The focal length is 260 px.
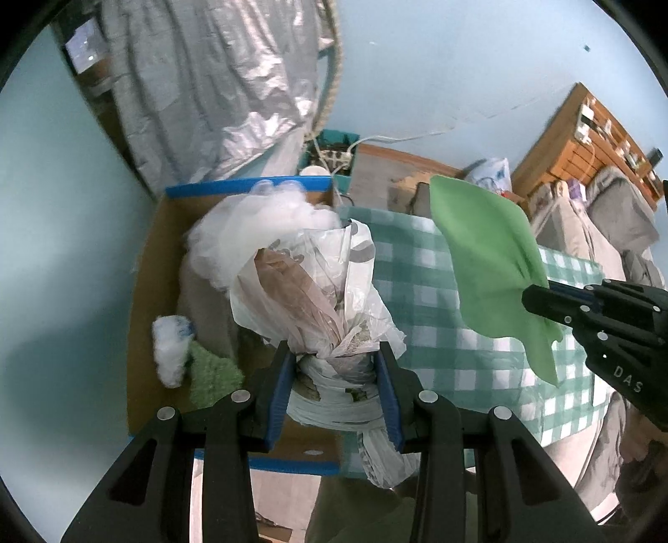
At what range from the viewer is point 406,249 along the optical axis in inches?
14.56

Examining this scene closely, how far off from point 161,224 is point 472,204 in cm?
33.5

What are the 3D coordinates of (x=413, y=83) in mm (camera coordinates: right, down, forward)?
(369, -895, 861)

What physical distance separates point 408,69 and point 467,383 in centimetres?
118.8

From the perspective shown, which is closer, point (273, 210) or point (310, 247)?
point (310, 247)

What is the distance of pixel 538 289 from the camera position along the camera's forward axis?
0.126 m

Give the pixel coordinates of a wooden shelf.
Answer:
[585,138]

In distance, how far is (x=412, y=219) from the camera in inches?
15.20

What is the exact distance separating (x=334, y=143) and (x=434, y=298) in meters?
1.199

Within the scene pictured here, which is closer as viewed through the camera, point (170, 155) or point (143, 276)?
point (143, 276)

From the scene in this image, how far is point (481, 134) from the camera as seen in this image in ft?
3.283

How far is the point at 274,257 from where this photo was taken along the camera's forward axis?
0.332 ft

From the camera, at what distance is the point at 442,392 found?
0.991ft

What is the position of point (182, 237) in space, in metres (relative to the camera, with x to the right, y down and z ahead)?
(-0.209, -0.060, 0.309)

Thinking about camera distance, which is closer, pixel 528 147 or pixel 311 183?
pixel 311 183

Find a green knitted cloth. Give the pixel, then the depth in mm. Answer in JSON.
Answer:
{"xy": [213, 372], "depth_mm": 244}

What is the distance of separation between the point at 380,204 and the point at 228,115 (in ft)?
3.208

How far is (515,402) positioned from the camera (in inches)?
11.54

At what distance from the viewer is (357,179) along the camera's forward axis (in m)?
1.283
